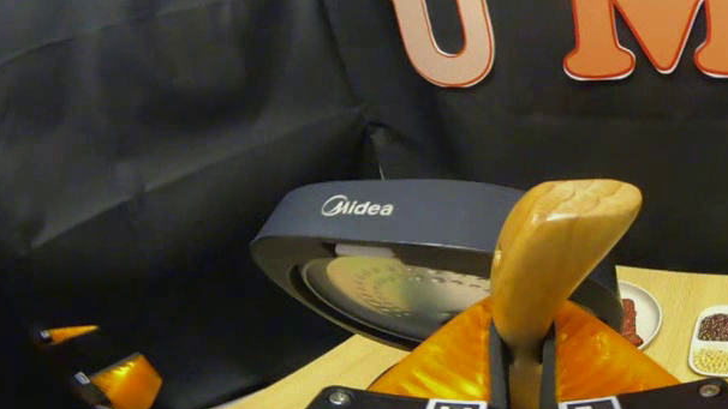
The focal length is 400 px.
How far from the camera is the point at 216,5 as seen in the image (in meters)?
0.856

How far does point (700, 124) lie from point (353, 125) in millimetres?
840

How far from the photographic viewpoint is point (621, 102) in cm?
47.1

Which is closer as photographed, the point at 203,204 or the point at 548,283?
the point at 548,283

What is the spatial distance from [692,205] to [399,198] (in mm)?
574

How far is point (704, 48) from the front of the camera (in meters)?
0.324

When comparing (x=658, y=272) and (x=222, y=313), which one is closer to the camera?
(x=658, y=272)

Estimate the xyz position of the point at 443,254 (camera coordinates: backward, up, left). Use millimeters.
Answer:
(-140, -21, -28)

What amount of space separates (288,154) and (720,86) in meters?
1.009

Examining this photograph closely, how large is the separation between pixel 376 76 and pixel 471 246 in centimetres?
81.3

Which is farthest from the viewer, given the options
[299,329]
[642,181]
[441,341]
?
[299,329]

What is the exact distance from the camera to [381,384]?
0.098 m

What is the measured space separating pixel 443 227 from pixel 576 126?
1.782 ft

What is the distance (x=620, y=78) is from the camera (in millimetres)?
452

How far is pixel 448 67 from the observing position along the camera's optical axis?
0.690m

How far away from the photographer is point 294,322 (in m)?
1.113

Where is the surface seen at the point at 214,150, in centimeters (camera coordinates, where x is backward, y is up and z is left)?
(-96.3, 13.1, 40.7)

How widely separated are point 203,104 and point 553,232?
1.008m

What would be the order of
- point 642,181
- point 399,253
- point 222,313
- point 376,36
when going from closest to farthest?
point 399,253, point 642,181, point 376,36, point 222,313

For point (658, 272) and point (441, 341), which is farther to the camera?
point (658, 272)

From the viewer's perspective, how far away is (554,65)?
0.527 meters

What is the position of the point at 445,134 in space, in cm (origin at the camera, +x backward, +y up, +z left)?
(-78.7, 16.6, -17.0)

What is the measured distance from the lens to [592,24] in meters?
0.439
